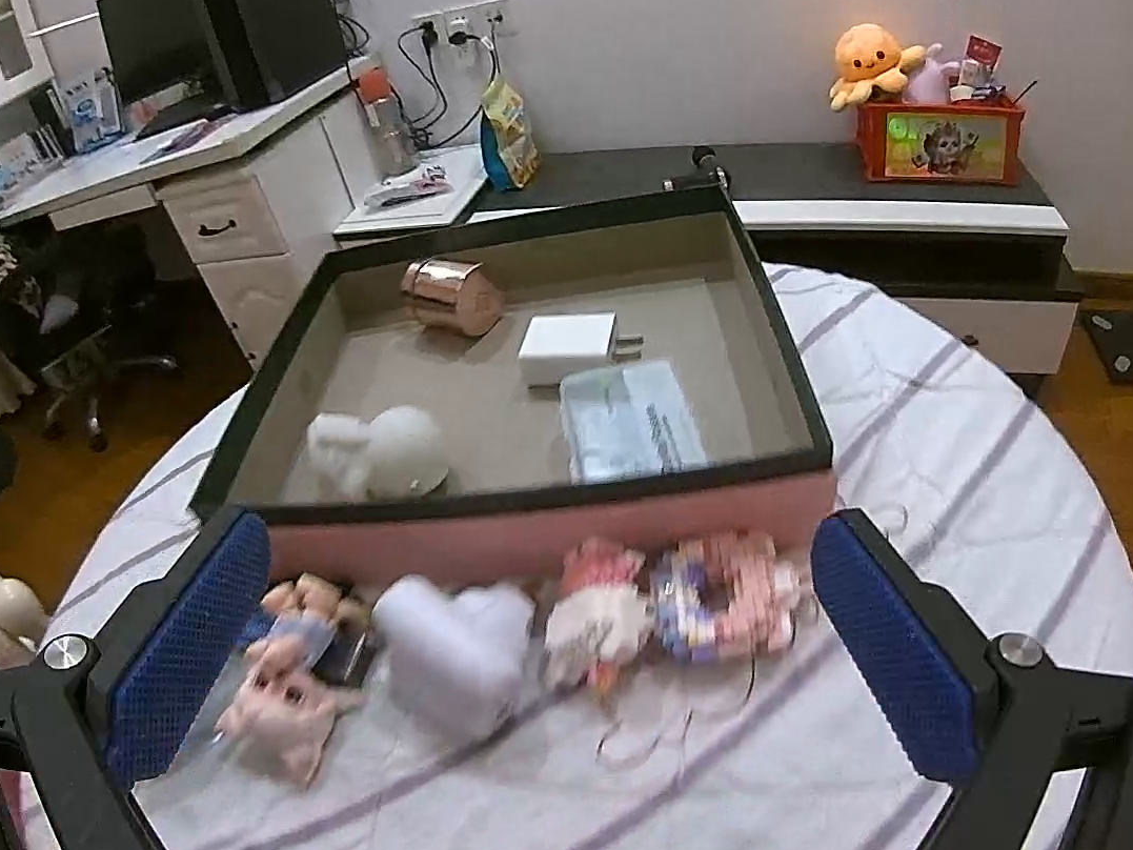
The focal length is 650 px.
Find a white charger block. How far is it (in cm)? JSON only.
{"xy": [563, 343], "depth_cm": 35.3}
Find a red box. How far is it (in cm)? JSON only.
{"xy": [949, 143], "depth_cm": 99.2}
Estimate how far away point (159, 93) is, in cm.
166.0
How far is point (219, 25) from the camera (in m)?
1.15
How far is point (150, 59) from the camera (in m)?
1.45
